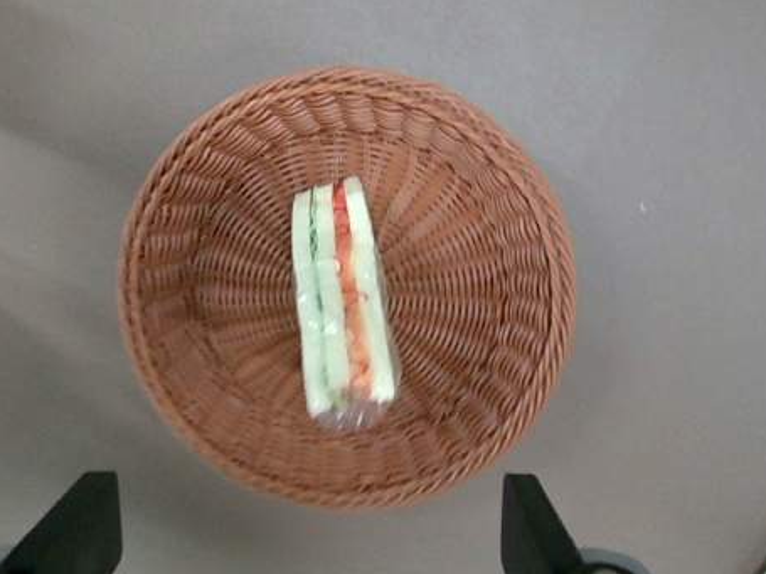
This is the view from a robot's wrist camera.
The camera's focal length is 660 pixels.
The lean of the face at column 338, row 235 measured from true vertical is 44 degrees.
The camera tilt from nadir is 15 degrees.
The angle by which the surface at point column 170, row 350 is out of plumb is 28 degrees.
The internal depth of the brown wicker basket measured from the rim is 0.043 m.
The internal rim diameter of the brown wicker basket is 0.273 m.
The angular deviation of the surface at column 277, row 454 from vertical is 34 degrees.
